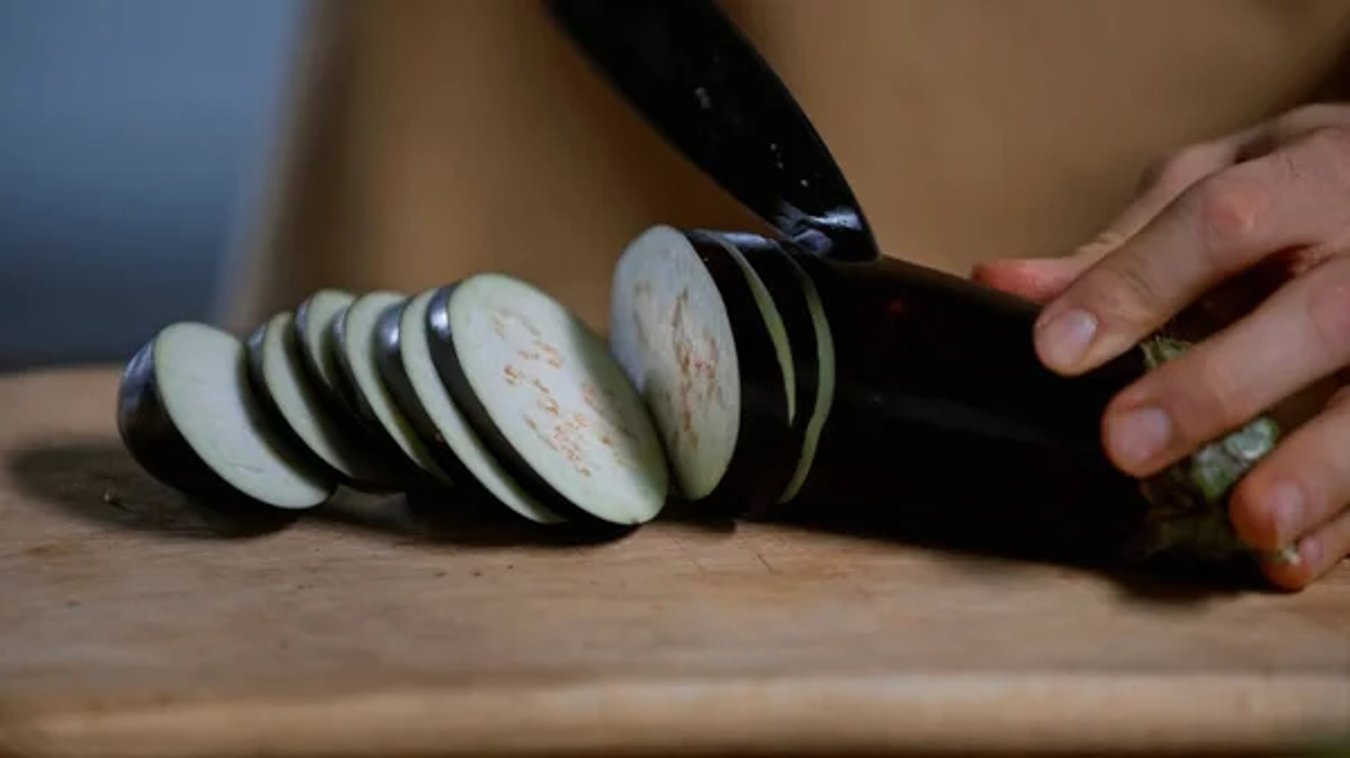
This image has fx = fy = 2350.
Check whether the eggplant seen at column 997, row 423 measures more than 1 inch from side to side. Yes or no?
yes
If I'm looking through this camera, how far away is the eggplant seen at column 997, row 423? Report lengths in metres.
The eggplant seen at column 997, row 423 sits about 0.562 metres away.
